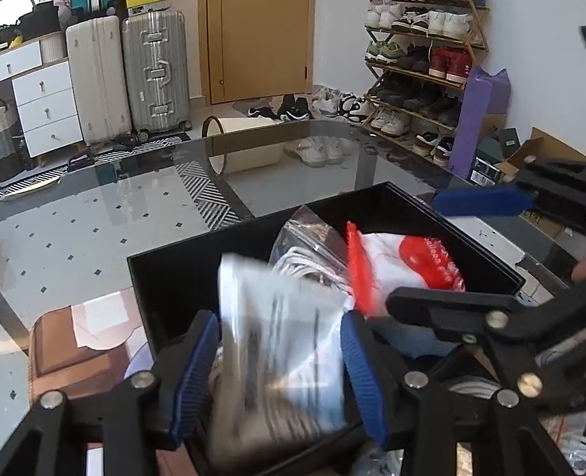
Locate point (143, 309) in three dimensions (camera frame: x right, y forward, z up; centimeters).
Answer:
(-6.2, 12.1, -3.0)

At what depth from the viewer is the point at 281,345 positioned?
0.392 feet

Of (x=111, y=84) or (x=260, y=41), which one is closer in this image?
(x=111, y=84)

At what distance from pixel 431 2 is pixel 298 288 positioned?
5.652 feet

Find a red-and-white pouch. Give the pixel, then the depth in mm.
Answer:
[413, 264], 163 mm

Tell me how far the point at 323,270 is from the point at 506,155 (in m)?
1.36

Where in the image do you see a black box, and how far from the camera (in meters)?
[481, 254], 0.162 meters

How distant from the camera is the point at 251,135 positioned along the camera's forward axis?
0.51 meters

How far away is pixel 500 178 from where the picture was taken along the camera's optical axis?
44.87 inches

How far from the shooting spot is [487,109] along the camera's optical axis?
1114mm

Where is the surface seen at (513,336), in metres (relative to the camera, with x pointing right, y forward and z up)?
(0.071, 0.082, -0.032)

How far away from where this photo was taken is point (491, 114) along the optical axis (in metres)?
1.15

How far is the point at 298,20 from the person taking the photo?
2.10 metres

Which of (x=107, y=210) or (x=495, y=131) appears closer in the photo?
(x=107, y=210)

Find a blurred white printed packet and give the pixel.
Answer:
[282,348]

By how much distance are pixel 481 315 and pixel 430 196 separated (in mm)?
286

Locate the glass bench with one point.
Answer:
(73,254)

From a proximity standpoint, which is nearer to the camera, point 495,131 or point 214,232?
point 214,232

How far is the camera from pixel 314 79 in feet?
8.06

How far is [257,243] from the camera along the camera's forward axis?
0.18 meters

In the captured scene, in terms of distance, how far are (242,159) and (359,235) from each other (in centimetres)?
31.1
